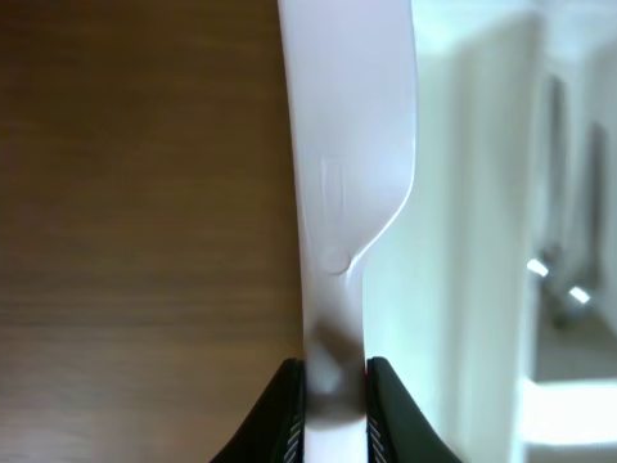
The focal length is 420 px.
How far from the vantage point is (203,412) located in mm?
270

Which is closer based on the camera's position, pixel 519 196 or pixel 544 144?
pixel 519 196

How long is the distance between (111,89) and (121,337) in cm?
14.6

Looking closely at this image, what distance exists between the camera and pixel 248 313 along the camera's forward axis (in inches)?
10.28

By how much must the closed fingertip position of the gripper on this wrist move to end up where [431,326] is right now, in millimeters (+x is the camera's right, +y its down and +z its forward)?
(73, 27, 168)

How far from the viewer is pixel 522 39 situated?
202 mm

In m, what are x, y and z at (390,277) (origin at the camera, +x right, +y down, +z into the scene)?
(0.051, 0.029, 0.258)

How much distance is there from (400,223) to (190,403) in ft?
0.571

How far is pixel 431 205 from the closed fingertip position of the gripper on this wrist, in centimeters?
17.9

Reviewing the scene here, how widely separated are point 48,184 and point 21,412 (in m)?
0.143

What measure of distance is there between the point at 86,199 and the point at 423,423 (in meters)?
0.243

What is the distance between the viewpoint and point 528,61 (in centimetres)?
19.9

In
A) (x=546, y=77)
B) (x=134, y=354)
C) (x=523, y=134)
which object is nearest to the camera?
(x=523, y=134)

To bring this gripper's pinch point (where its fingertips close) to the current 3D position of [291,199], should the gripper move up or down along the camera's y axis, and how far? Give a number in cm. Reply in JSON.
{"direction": "up", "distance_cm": 5.3}

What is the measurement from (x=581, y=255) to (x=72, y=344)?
1.061 feet

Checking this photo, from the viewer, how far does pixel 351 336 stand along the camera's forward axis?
88 millimetres

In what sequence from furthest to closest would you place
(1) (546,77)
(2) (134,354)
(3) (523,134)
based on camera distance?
1. (2) (134,354)
2. (1) (546,77)
3. (3) (523,134)

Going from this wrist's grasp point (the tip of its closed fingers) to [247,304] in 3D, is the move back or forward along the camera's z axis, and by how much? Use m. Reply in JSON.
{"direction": "forward", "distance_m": 0.165}

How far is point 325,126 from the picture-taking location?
0.274 ft

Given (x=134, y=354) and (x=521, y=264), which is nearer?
(x=521, y=264)

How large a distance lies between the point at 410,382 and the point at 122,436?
187mm

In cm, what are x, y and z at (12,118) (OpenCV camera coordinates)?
(-16.5, -6.3, 24.5)

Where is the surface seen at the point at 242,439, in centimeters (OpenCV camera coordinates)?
(-1.0, 3.0, 6.1)

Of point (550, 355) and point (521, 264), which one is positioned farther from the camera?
point (550, 355)

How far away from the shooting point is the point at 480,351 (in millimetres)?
250

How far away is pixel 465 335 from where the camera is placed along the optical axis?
0.261 metres

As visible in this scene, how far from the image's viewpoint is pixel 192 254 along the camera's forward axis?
0.839 feet
